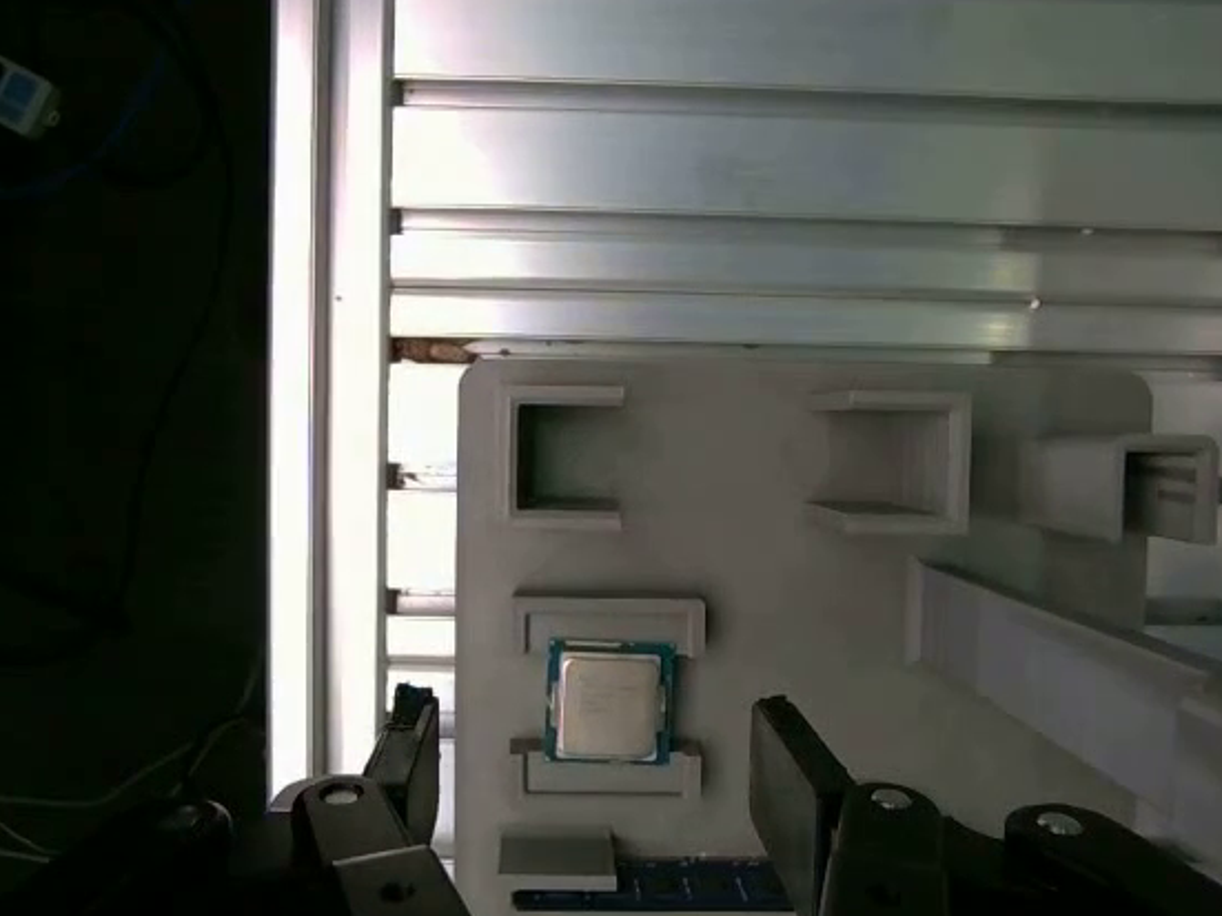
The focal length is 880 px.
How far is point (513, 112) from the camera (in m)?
0.274
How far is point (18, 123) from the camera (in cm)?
107.0
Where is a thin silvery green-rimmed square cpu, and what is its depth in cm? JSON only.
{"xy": [611, 686], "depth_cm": 26.0}
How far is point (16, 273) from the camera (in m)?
1.080
